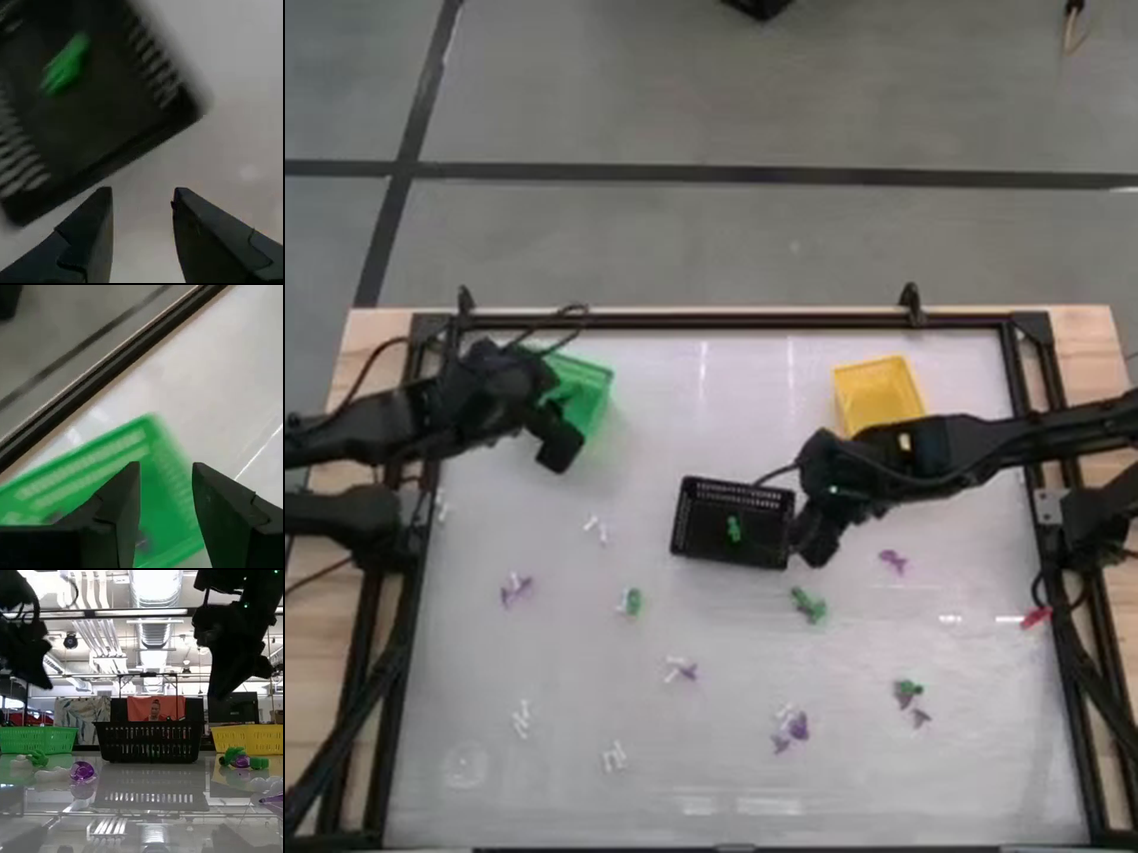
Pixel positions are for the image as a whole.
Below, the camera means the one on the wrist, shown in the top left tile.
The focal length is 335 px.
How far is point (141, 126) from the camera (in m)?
0.201
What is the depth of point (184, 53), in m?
0.203
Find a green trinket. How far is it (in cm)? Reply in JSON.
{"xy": [65, 65], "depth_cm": 20.2}
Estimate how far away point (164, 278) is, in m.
0.197
